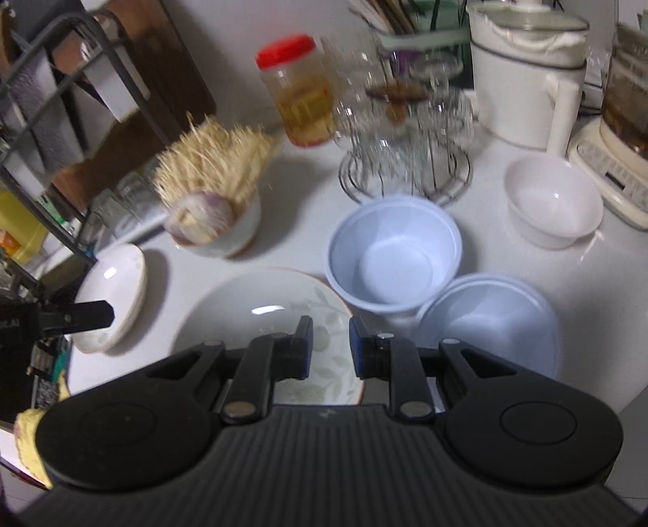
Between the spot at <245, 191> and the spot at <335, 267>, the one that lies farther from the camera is the spot at <245, 191>.
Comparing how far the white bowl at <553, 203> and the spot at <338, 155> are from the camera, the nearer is the white bowl at <553, 203>.
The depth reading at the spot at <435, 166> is 33.6 centimeters.
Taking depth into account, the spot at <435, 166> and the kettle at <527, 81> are 16.5 centimeters apart.
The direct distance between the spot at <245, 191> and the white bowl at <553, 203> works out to 35.2 centimeters.
